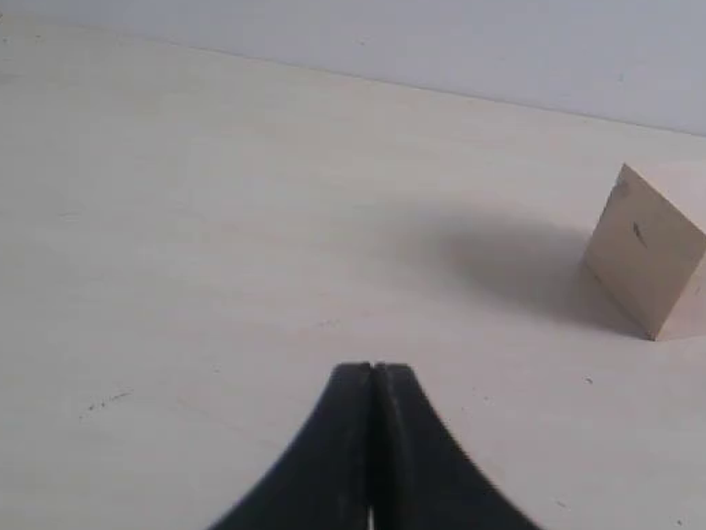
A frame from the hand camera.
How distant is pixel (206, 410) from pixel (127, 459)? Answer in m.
0.041 metres
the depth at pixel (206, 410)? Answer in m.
0.325 metres
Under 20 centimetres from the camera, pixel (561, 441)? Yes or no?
no
